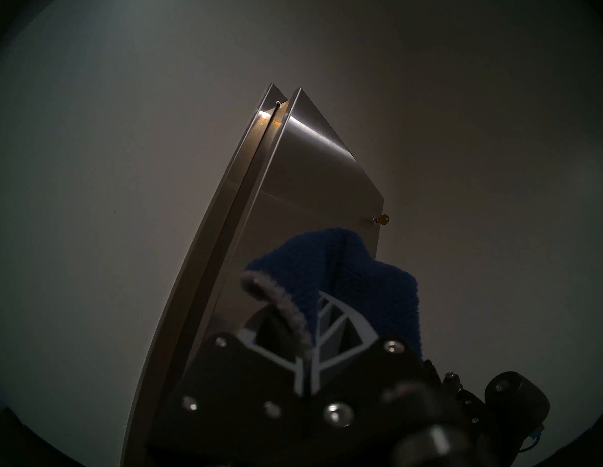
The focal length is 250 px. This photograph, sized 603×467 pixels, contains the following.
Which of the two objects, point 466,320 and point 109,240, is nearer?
point 109,240

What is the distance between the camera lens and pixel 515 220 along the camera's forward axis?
508 millimetres

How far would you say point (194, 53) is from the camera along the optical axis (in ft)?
0.874

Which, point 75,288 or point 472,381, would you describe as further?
point 472,381

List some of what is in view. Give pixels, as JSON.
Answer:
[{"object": "grey hem", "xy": [283, 308]}]

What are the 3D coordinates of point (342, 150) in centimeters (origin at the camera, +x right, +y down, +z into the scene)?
(7.0, -14.0, 40.6)

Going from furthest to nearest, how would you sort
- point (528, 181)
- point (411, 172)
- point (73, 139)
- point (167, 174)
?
point (411, 172), point (528, 181), point (167, 174), point (73, 139)

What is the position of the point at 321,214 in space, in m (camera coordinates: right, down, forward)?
(0.030, -0.026, 0.352)

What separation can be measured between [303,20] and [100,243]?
0.524 m

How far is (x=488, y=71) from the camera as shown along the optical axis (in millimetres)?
666

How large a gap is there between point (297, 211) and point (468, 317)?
476mm

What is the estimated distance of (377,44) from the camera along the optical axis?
2.257 ft

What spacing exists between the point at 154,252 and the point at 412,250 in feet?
1.976

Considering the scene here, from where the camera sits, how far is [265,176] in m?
0.276

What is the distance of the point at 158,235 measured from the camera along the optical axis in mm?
238

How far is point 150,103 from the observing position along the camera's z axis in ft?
0.757

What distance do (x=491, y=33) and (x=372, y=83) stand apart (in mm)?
635

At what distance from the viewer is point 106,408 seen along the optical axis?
0.596 ft
